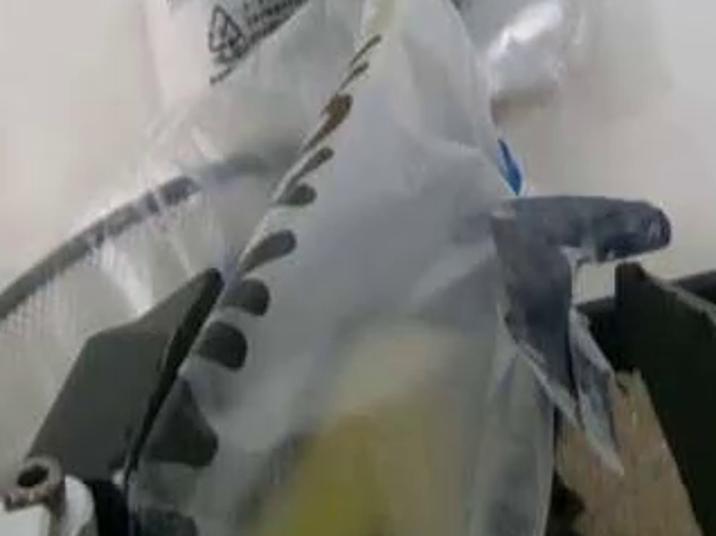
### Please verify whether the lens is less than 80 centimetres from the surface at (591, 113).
yep

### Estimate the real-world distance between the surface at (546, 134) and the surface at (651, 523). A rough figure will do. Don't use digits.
twenty centimetres

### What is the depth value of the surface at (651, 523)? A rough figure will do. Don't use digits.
forty-six centimetres

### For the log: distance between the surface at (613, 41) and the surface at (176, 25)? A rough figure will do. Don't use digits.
twenty-six centimetres

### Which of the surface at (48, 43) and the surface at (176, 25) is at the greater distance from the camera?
the surface at (48, 43)

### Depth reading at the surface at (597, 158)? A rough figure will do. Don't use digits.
forty-nine centimetres

